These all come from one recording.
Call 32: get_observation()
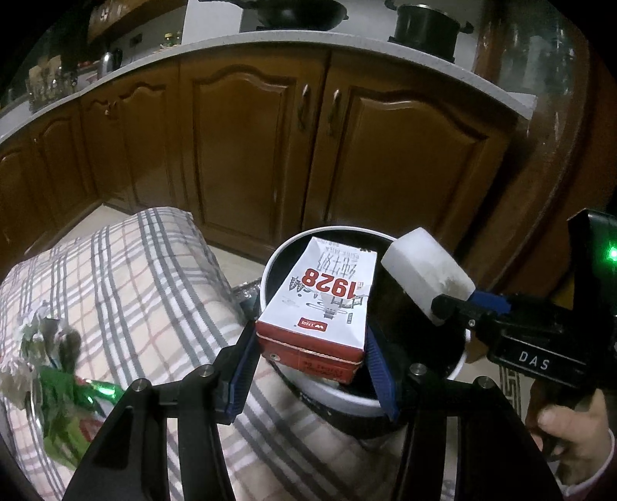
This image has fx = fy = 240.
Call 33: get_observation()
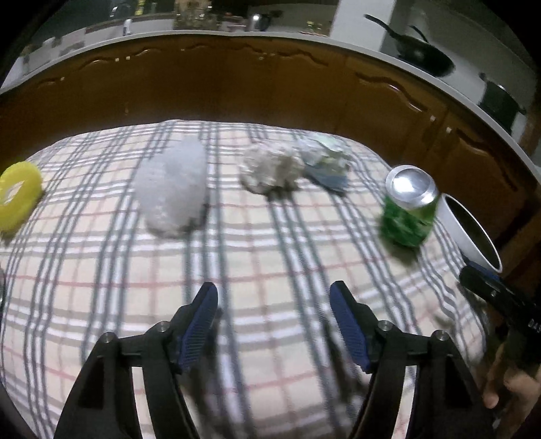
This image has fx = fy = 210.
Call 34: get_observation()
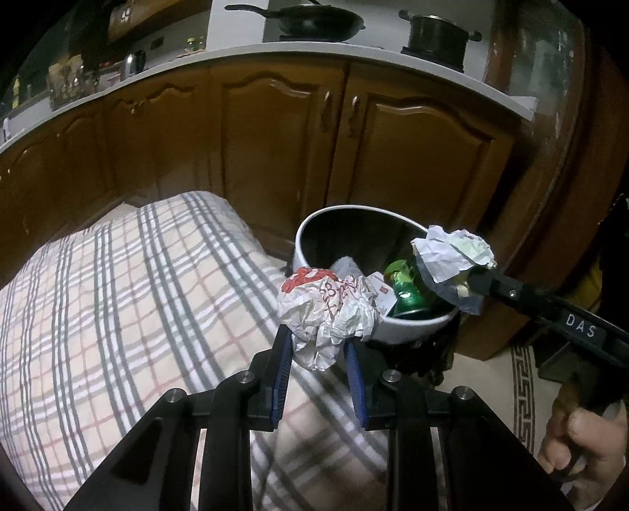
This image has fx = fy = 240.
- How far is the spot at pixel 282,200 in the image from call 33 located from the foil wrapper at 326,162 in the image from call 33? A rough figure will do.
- 3 in
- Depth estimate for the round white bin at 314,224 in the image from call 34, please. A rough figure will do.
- 12 in
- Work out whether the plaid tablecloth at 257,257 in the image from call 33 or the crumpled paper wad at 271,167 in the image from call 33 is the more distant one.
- the crumpled paper wad
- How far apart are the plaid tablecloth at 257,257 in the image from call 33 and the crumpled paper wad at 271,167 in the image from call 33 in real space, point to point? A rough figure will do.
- 4 in
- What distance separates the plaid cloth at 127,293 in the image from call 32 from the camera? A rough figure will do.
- 8 in
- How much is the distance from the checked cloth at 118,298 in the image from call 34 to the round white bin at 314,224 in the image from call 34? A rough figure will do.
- 10 in
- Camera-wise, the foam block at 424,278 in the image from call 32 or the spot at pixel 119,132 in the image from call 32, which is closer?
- the foam block at 424,278 in the image from call 32
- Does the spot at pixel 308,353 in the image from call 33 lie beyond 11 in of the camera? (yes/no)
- no
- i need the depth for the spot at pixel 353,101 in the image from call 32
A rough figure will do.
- 18 in
